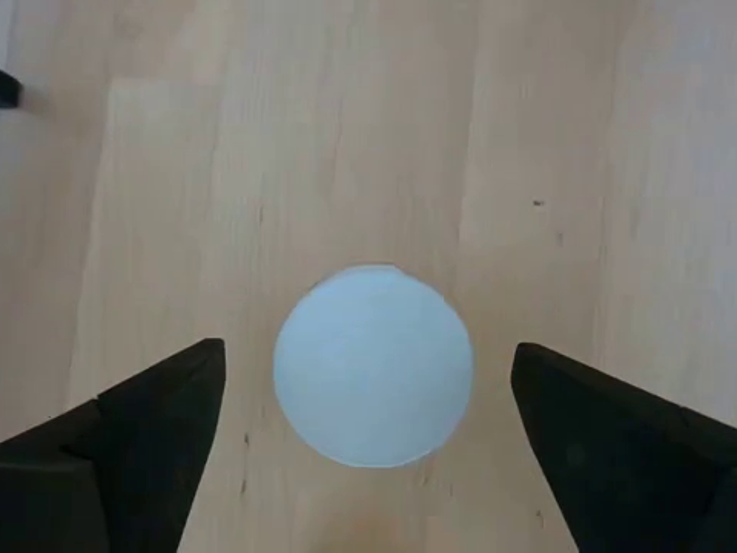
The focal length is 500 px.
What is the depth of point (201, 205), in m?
0.190
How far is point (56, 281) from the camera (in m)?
0.196
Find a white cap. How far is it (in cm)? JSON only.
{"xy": [375, 366], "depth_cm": 11.2}
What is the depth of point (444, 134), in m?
0.179
